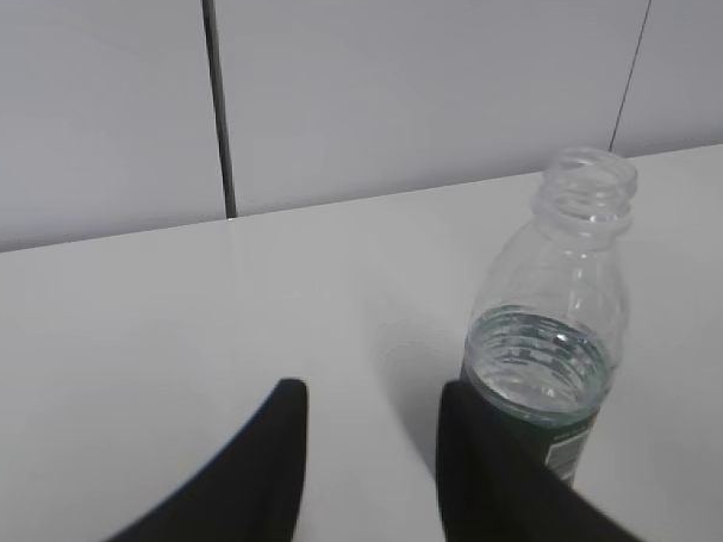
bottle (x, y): x=553, y=331
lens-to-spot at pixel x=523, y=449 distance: 3.6 inches
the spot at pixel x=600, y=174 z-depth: 7.6 inches
